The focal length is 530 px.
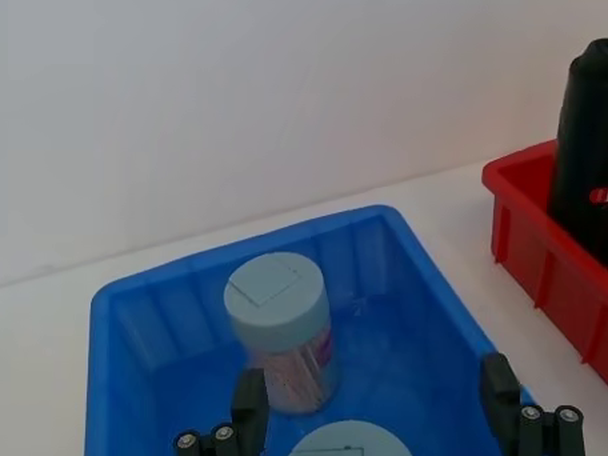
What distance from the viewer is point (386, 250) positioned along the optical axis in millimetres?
315

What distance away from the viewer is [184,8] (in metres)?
0.317

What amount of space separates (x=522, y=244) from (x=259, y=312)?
17.6 centimetres

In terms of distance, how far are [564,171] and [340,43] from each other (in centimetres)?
17.3

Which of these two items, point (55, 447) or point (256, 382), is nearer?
point (256, 382)

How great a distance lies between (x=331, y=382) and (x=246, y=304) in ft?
0.232

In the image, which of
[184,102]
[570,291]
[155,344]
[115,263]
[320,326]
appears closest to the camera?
[320,326]

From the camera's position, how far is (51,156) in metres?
0.351

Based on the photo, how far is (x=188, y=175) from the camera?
1.268ft

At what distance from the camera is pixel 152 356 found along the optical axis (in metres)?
0.316

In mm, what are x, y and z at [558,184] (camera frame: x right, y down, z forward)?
(139, -24, 276)

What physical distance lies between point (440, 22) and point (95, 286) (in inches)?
12.27

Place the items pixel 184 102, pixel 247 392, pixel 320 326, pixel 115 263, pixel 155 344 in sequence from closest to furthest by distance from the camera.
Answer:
1. pixel 247 392
2. pixel 320 326
3. pixel 155 344
4. pixel 184 102
5. pixel 115 263

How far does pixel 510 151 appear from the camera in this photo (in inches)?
17.92

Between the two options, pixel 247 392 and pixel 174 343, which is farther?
pixel 174 343

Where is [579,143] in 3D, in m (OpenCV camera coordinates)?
(0.137, -0.042, 0.248)

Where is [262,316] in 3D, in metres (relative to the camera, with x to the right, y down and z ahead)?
(-0.018, 0.039, 0.238)

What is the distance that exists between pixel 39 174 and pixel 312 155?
0.186 meters

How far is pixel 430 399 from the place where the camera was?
0.281 metres

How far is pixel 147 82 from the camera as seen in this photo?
338 mm

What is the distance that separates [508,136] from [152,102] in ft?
0.965

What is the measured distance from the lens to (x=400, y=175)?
0.439 meters

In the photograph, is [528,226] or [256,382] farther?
[528,226]
